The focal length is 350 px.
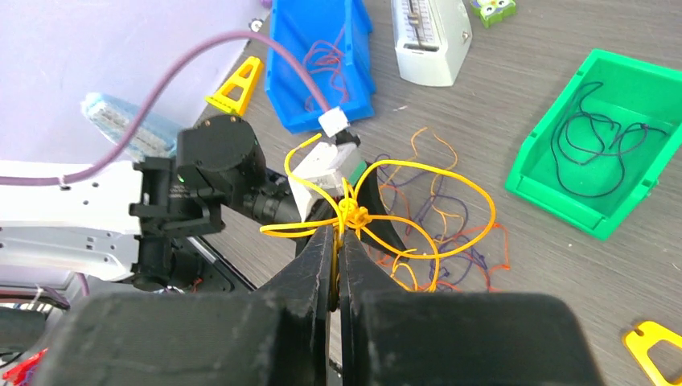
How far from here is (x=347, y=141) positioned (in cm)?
28.8

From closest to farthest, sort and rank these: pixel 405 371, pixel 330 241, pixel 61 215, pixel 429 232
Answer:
pixel 405 371, pixel 330 241, pixel 61 215, pixel 429 232

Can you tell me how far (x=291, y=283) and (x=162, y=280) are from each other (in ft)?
1.75

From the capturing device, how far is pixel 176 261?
57.2cm

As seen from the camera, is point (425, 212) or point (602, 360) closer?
point (602, 360)

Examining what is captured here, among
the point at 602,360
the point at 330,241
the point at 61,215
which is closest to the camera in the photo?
the point at 330,241

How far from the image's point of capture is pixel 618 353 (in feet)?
1.20

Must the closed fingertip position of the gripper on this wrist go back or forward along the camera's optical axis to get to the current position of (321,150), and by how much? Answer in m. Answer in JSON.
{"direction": "forward", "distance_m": 0.134}

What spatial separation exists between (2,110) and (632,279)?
936mm

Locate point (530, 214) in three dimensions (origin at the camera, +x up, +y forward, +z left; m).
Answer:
(-0.026, 0.441, -0.239)

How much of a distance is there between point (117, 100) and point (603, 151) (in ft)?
2.43

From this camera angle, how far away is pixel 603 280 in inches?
15.31

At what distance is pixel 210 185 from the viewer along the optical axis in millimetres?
306

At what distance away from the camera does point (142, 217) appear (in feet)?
1.05

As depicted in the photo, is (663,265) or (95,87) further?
(95,87)

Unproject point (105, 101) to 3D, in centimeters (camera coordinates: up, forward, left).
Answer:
(15.5, 57.5, 39.7)

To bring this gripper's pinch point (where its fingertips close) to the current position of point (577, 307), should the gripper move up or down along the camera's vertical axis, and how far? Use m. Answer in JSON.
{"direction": "down", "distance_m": 0.112}

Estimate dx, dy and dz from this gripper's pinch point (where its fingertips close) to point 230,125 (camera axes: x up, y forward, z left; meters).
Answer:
(0.075, 0.143, 0.092)

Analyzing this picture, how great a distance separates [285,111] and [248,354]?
57.1cm

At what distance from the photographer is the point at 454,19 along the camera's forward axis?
19.30 inches

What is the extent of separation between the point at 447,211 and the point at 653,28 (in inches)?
14.00

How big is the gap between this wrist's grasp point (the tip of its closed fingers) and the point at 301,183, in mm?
138

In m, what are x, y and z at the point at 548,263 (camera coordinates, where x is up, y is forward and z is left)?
(-0.083, 0.415, -0.248)

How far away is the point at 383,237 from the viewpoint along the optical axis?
378 millimetres

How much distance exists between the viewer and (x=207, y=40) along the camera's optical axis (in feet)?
2.37

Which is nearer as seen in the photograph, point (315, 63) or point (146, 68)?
point (315, 63)

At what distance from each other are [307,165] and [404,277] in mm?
269
